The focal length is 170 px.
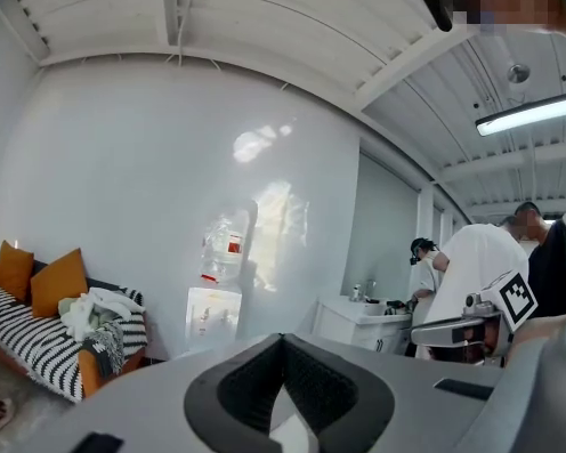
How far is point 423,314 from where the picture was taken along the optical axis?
1031mm

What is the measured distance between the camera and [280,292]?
1306 millimetres

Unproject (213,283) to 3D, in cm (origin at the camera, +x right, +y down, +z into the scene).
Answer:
(-40.2, 32.5, 91.6)

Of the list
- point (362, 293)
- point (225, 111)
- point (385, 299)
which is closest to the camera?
point (225, 111)

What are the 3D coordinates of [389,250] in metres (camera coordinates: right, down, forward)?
(1.399, 0.283, 2.041)

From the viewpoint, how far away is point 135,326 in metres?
0.701

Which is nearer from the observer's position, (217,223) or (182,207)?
(217,223)

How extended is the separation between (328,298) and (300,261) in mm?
429

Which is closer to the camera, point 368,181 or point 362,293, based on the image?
point 362,293

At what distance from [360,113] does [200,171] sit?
167.1cm

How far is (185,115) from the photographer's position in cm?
117.9

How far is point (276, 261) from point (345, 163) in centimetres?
119.1

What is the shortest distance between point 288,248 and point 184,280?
2.692 ft

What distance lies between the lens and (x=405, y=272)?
2172 mm

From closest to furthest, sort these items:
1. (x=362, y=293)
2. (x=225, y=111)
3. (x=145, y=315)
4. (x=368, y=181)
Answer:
1. (x=145, y=315)
2. (x=225, y=111)
3. (x=362, y=293)
4. (x=368, y=181)

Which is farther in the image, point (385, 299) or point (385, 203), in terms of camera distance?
point (385, 203)

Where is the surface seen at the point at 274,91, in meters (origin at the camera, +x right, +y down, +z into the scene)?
(-0.074, -1.307, 1.478)

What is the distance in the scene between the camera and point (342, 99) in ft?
5.084

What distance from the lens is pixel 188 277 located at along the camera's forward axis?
42.56 inches

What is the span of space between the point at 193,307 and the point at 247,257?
1.751 ft

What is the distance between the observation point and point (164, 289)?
101.0cm

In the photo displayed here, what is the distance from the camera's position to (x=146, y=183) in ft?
3.418

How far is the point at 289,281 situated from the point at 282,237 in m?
0.358
